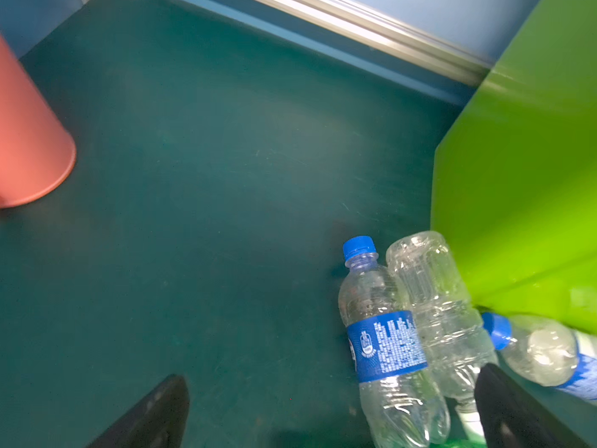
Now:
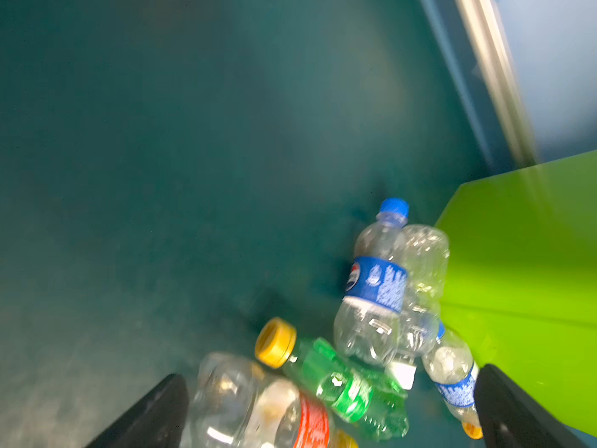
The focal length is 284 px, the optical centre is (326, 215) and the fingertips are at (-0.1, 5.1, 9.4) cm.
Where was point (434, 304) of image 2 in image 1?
[467, 314]
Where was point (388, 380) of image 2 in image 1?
[471, 442]
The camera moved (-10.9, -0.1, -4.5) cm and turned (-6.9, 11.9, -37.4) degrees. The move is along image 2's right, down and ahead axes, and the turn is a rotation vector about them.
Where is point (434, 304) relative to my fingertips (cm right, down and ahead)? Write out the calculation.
Same point in image 1: (467, 314)
Lens distortion: small
With the camera's turn undone = (467, 314) rotated by (6.9, -11.9, 37.4) degrees = (330, 316)
Shift in x = 330 - 434 = -104 px
Pixels from centre = 330 - 326 = 4 px
Depth = (focal length × move right - pixels from centre × move ahead) / shift = (284 × (-10.9) - 4 × (-4.5)) / (-104) = (-3095.6 - (-18)) / (-104) = -3077.6 / (-104) = 29.6 cm
Right of the camera ≈ 11.3 cm
Down from the camera ≈ 8.6 cm
From the fingertips = (right, down, depth) - fingertips = (11.3, 8.6, 29.6) - (-0.1, 5.1, 9.4) = (11.4, 3.5, 20.2) cm
Is that point where the fingertips would close? no
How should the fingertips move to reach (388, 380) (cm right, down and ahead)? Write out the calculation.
Same point in image 1: (471, 442)
Lens distortion: small
With the camera's turn undone = (471, 442) rotated by (6.9, -11.9, 37.4) degrees = (263, 405)
Shift in x = 263 - 388 = -125 px
Pixels from centre = 263 - 326 = -63 px
Depth = (focal length × move right - pixels from centre × move ahead) / shift = (284 × (-10.9) - (-63) × (-4.5)) / (-125) = (-3095.6 - 283.5) / (-125) = -3379.1 / (-125) = 27.0 cm
Right of the camera ≈ 5.9 cm
Down from the camera ≈ 14.6 cm
From the fingertips = (right, down, depth) - fingertips = (5.9, 14.6, 27.0) - (-0.1, 5.1, 9.4) = (6.0, 9.5, 17.6) cm
Is that point where the fingertips would close? no
